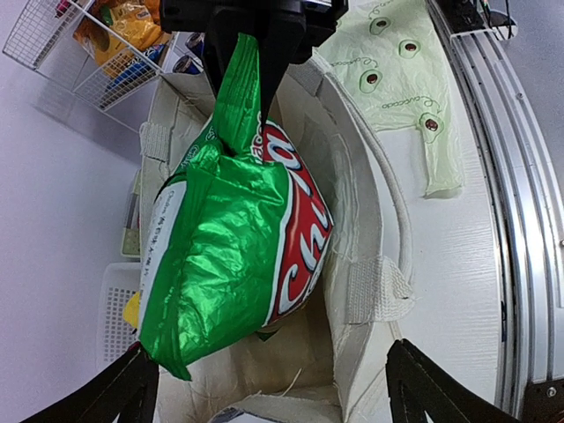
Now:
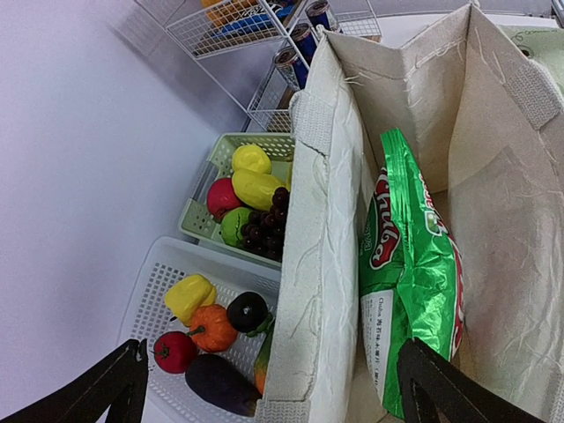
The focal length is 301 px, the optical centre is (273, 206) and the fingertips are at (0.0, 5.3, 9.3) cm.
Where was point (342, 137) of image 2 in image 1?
[179, 146]
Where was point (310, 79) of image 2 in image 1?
[152, 112]
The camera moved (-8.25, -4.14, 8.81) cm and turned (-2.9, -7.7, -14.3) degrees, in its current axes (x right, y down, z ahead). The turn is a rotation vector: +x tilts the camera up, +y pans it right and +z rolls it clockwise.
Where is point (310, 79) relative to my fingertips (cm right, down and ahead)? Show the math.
Same point in image 1: (152, 112)
Lens distortion: too large to triangulate
Depth ≈ 19.6 cm
Right of the camera ≈ 2.6 cm
Down from the camera ≈ -8.8 cm
Offset = (right, down, depth) - fingertips = (2.6, -8.8, 19.6) - (0.0, 5.3, 9.3) = (2.6, -14.1, 10.3) cm
Is that point where the fingertips would close? no
